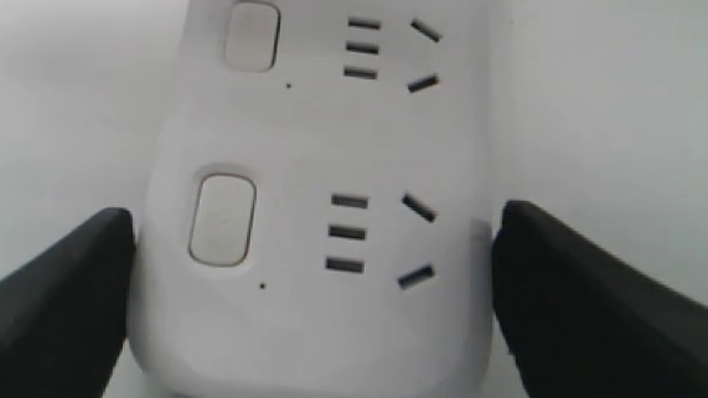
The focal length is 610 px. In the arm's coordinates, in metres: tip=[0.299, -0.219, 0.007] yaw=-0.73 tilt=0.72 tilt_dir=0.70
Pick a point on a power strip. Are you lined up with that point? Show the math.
Power strip: pixel (325, 125)
Going straight down, the gripper lands at: (317, 273)
Gap right in the picture ≈ 0.000 m
Gap up in the picture ≈ 0.027 m
Picture right, in the arm's axes = (cos(yaw), sin(yaw)) = (cos(-0.73), sin(-0.73)) = (0.745, -0.667)
Picture up, in the arm's axes = (-sin(yaw), cos(yaw)) = (0.667, 0.745)
Move = gap right × picture right + gap up × picture up = 0.000 × (0.745, -0.667) + 0.027 × (0.667, 0.745) = (0.018, 0.020) m
Target = tip + move = (0.299, -0.219) + (0.018, 0.020) = (0.317, -0.199) m
Length of the move = √(0.018² + 0.020²) = 0.027 m
Lined up (within 0.02 m)? 0.027 ≥ 0.02, so no
